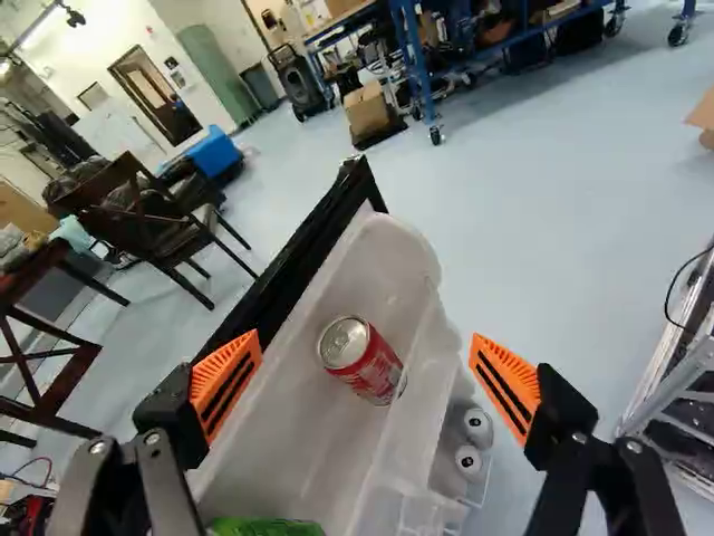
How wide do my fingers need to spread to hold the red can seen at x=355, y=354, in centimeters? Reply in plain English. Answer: The width across the red can seen at x=355, y=354 works out to 5.0 centimeters.
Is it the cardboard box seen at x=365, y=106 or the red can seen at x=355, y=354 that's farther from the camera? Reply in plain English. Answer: Comparing the cardboard box seen at x=365, y=106 with the red can seen at x=355, y=354, the object at greater depth is the cardboard box.
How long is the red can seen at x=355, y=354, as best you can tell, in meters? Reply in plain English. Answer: In real life, the red can seen at x=355, y=354 is about 0.093 meters long.
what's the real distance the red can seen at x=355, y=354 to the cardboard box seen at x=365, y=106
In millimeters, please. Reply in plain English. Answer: The distance separating the red can seen at x=355, y=354 and the cardboard box seen at x=365, y=106 is roughly 2754 millimeters.
